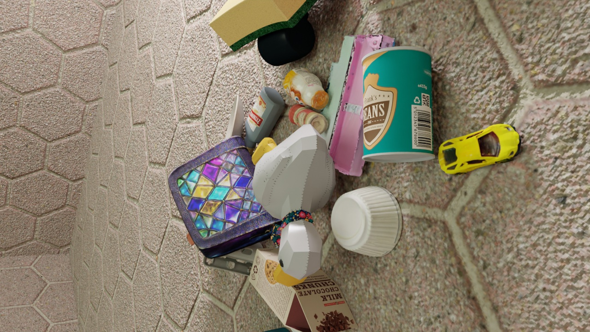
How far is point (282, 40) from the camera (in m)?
0.82
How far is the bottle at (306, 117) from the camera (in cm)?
80.0
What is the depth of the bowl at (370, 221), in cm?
67.0
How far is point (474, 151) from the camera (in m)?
0.52
